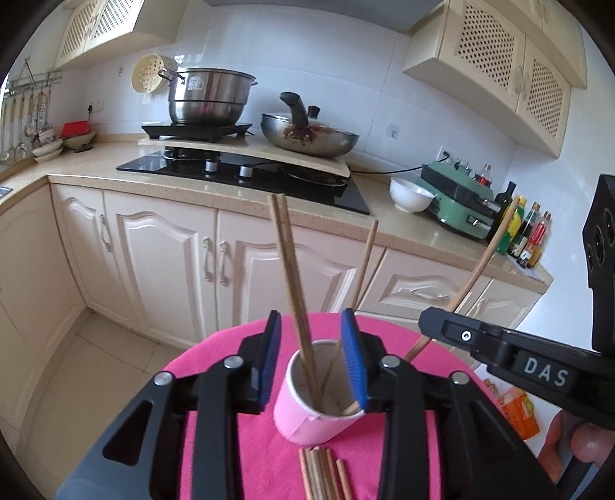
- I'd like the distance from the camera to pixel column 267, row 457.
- 18 centimeters.
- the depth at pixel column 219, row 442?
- I'd say 4 centimeters.
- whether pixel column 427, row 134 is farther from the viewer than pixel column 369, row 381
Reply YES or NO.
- YES
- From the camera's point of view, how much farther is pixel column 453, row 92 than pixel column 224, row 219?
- It's 17 centimeters deeper.
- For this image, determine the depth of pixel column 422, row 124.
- Maybe 85 centimeters.
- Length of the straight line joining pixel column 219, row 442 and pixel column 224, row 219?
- Straight line: 52 centimeters.
